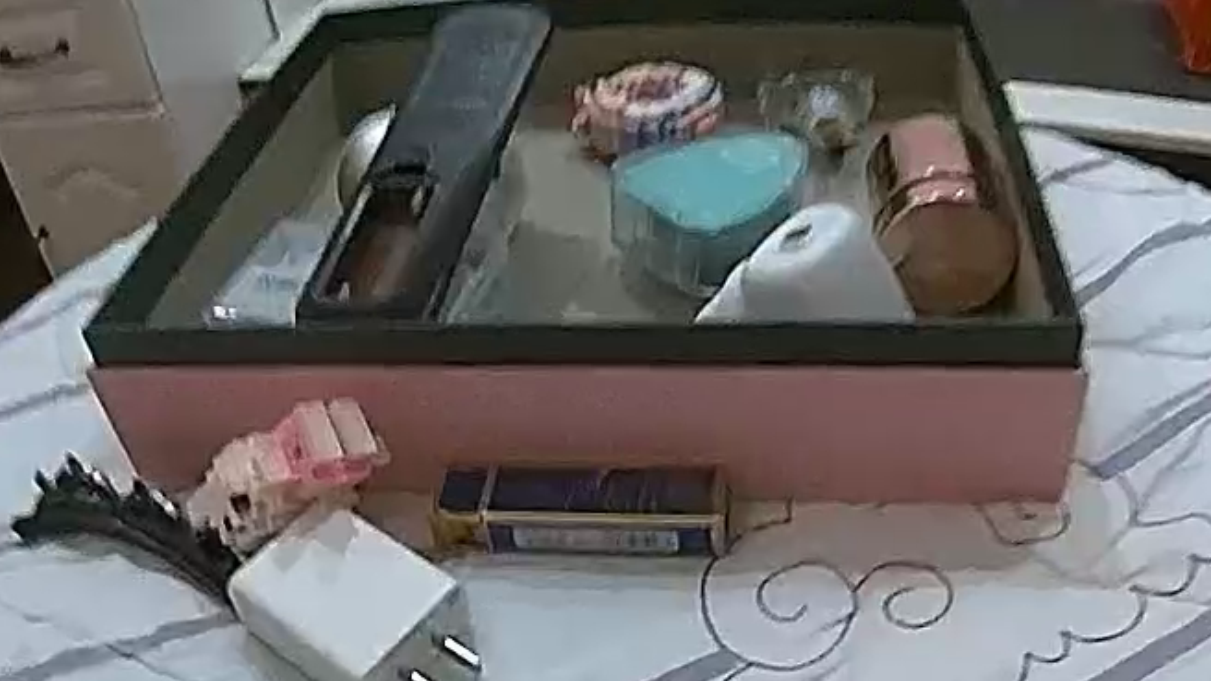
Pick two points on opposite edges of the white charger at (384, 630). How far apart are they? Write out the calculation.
Real size ≈ 6.0 cm
Edge pixels: (270, 542), (450, 680)
Apparent size = √((450 − 270)² + (680 − 542)²) = 227 px
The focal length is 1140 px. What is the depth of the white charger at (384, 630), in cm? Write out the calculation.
Distance from the camera = focal length × real size ÷ apparent size = 1140 × 6.0 ÷ 227 = 30.1 cm
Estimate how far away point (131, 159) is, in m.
1.277
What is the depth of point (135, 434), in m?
0.345
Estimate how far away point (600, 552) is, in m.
0.306
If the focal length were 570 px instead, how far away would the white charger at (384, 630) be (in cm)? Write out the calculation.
Distance from the camera = focal length × real size ÷ apparent size = 570 × 6.0 ÷ 227 = 15.1 cm
